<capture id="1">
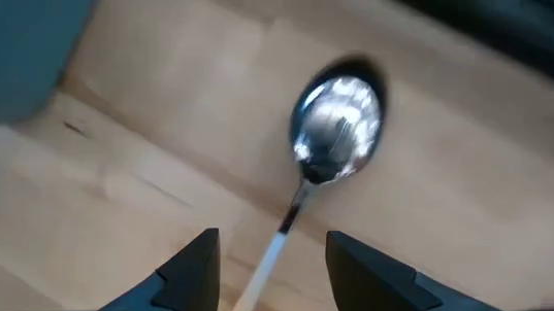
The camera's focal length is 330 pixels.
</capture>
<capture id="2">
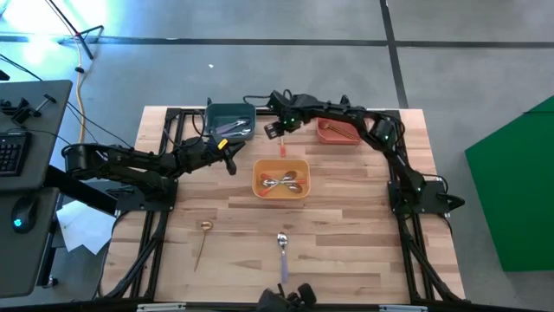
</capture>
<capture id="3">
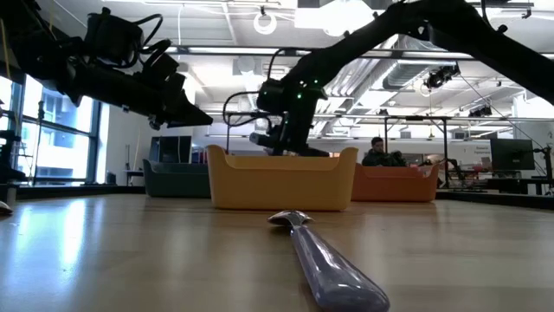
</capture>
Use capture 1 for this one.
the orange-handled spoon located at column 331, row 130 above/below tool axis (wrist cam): up by 3.2 centimeters
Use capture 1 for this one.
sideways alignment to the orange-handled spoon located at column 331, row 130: right by 2.0 centimeters
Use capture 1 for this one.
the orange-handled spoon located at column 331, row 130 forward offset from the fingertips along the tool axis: 2.7 centimeters
